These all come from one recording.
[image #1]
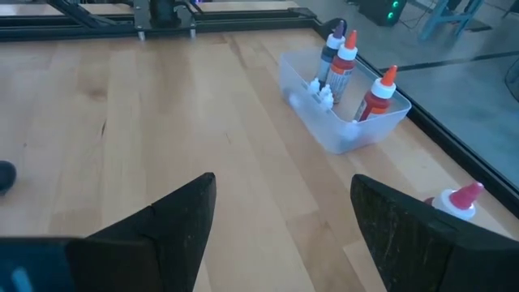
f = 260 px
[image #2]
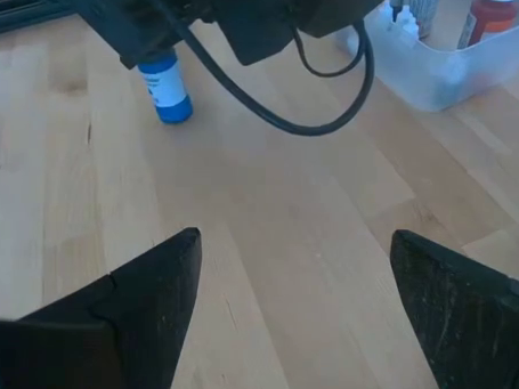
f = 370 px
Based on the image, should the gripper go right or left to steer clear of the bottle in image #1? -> left
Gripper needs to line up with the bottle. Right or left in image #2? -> right
